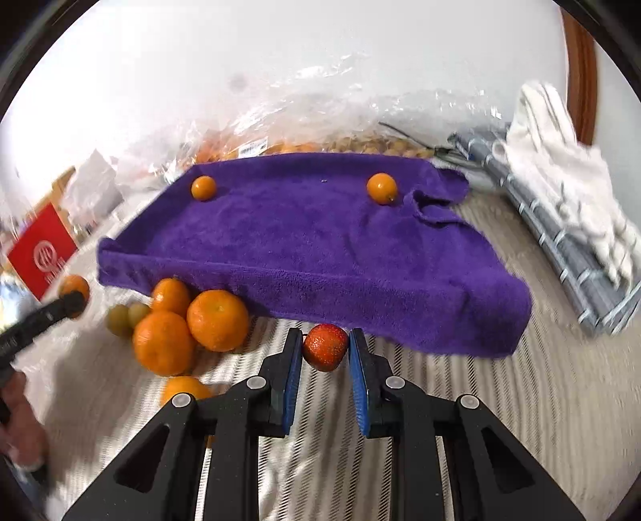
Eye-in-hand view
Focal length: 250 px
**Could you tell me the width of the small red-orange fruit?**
0.8 inches

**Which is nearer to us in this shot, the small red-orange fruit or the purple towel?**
the small red-orange fruit

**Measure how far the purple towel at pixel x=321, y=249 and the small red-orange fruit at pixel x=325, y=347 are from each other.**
4.2 inches

